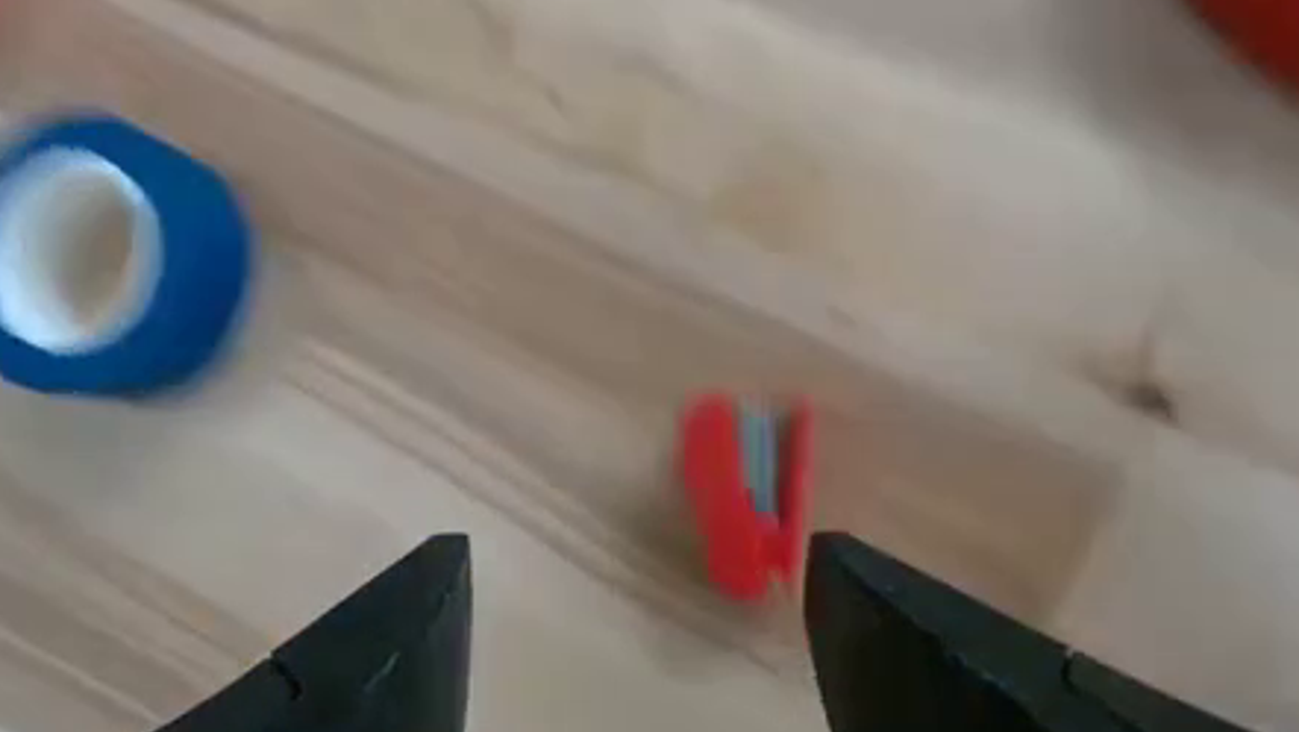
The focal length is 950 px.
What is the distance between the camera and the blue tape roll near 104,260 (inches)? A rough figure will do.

9 in.

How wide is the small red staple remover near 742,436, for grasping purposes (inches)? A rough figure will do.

1 in.

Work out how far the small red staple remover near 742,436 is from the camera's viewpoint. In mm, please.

195 mm.

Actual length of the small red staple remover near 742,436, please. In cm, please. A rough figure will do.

4 cm.

